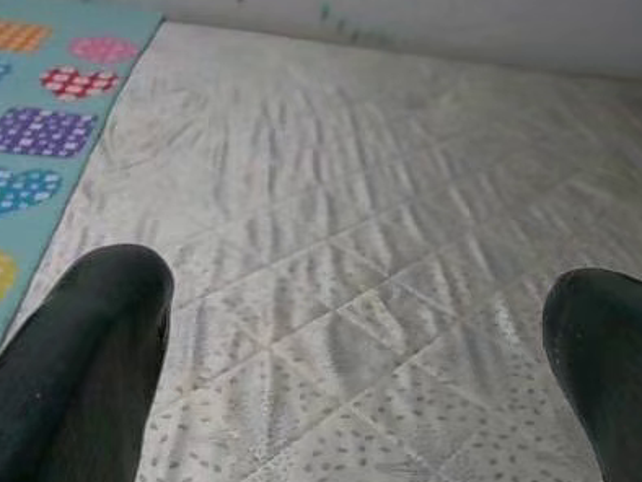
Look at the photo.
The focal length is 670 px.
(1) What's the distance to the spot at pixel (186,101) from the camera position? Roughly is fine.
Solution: ~43 in
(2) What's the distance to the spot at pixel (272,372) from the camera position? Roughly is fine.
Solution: ~25 in
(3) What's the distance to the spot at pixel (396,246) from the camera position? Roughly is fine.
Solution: ~33 in
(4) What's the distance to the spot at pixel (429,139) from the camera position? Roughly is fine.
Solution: ~44 in
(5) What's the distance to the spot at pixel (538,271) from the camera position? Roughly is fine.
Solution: ~33 in
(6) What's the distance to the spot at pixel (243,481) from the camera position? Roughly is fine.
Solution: ~21 in
